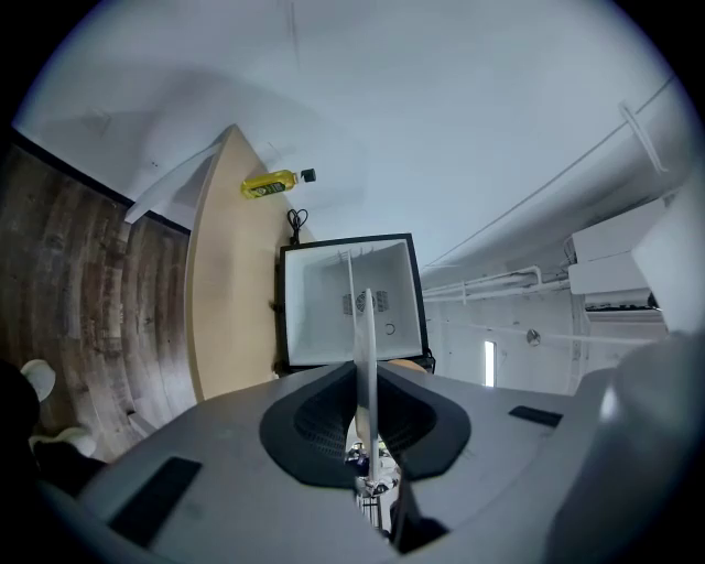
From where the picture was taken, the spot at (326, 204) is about 2.4 feet away.
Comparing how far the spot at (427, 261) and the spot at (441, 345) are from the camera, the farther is the spot at (441, 345).
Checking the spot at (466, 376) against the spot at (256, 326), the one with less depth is the spot at (256, 326).
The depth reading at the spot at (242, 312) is 1.1 feet.
